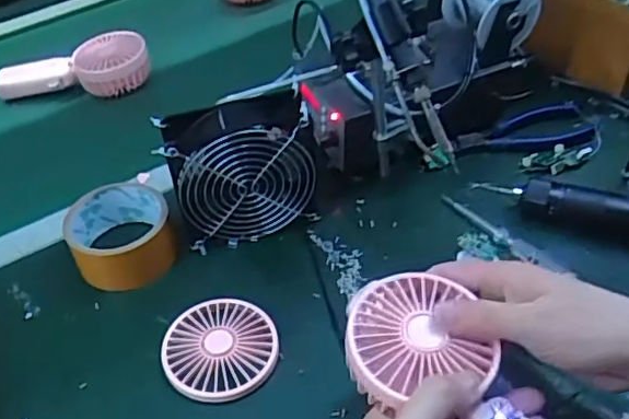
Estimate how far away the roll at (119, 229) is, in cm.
56.4
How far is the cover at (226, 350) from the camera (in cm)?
49.5
